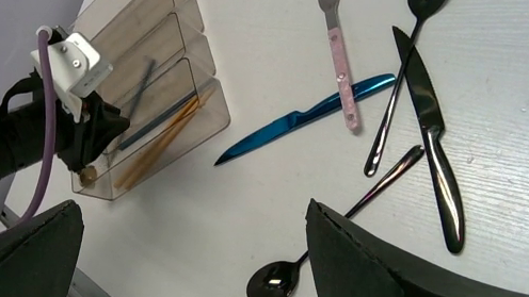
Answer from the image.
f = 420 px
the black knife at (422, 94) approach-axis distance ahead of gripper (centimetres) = 19.8
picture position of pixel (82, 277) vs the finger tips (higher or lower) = lower
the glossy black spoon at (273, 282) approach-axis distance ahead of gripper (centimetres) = 7.9
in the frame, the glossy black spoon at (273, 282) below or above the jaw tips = below
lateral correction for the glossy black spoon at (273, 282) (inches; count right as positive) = 2.5
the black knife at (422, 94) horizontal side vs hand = right
